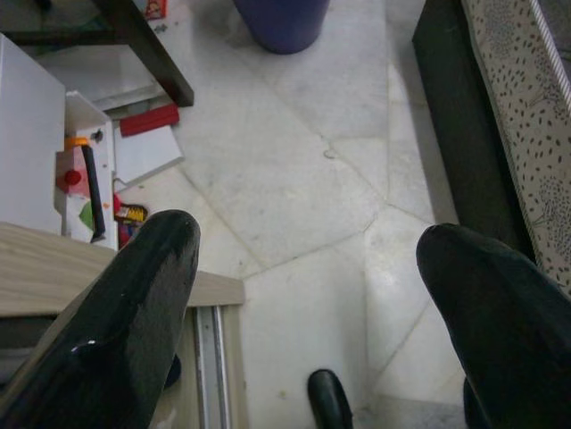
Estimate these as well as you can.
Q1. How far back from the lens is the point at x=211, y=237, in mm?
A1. 815 millimeters

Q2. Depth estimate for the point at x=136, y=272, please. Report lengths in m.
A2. 0.068 meters

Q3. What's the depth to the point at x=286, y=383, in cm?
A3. 72.6 centimeters

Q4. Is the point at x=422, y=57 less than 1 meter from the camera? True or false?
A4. true

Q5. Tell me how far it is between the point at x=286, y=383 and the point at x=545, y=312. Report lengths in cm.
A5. 74.2 centimeters

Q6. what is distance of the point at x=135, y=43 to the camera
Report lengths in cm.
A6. 68.7 centimeters

